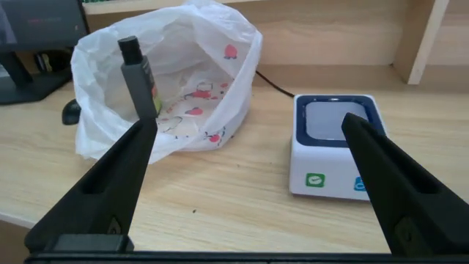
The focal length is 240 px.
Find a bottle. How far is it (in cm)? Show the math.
Position in the image: (135, 69)
Edge pixels: (126, 82), (151, 73)
Apparent span = √((151 - 126)² + (82 - 73)²) = 27 px
True span ≈ 4.5 cm
Depth = focal length · true span / apparent span = 240 · 4.5 / 27 = 40.0 cm
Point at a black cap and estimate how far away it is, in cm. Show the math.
Position in the image: (129, 45)
Edge pixels: (126, 37), (135, 63)
Apparent span = √((135 - 126)² + (63 - 37)²) = 28 px
True span ≈ 4.2 cm
Depth = focal length · true span / apparent span = 240 · 4.2 / 28 = 36.0 cm
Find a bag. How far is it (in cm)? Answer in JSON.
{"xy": [201, 41], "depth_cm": 43.8}
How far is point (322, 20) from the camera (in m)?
0.513
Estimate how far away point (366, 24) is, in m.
0.491
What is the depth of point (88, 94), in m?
0.353
